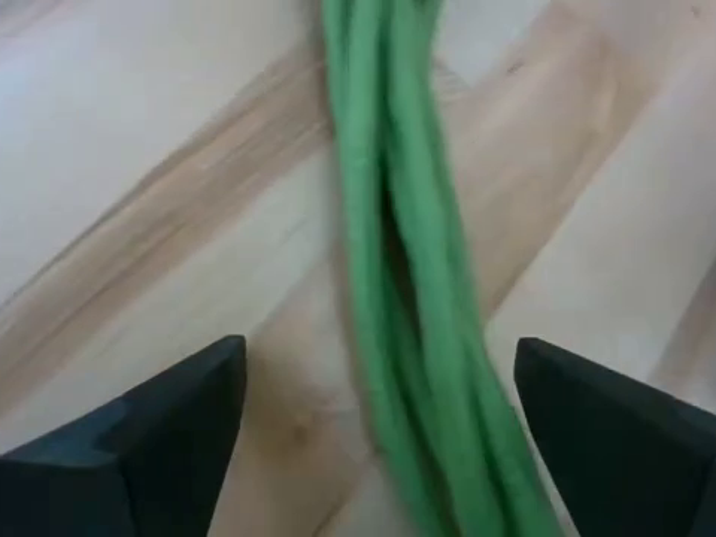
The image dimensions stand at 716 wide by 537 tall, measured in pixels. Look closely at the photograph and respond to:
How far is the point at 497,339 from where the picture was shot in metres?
0.122

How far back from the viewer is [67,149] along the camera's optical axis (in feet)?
0.353

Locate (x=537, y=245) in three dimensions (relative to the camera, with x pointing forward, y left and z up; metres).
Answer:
(0.131, -0.048, 0.006)

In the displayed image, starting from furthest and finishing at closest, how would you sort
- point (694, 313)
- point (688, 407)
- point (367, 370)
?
point (694, 313), point (367, 370), point (688, 407)

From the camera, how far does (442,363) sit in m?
0.098

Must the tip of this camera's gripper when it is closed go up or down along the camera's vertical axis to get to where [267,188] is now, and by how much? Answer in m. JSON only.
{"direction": "up", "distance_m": 0.040}

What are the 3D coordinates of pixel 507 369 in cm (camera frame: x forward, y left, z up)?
(12.1, -3.7, -2.5)

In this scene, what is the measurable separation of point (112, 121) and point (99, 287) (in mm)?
40

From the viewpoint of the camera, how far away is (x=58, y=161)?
0.350 feet

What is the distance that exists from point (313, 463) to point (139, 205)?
70mm

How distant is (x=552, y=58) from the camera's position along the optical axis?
14.6 cm

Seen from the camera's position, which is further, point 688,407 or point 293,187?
point 293,187

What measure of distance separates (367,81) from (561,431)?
3.14 inches

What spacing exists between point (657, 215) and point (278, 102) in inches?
4.41

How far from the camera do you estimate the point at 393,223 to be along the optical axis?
109 mm

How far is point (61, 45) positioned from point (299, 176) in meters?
0.064

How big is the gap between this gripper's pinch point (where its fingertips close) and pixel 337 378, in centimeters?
1.2

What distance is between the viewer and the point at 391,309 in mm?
105

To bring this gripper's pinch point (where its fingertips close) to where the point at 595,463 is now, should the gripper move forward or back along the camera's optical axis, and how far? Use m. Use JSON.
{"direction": "back", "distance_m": 0.030}

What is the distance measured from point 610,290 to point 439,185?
0.207 feet

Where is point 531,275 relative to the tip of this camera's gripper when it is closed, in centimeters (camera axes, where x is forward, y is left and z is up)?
(1.9, -4.0, 1.9)

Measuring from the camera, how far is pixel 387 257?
0.108 metres

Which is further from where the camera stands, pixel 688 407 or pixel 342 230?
pixel 342 230

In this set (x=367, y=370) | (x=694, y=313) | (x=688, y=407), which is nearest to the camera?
(x=688, y=407)

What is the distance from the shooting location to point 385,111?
108mm

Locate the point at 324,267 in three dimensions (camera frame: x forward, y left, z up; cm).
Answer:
(11.6, 0.8, 0.0)

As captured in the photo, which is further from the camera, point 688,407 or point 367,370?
point 367,370
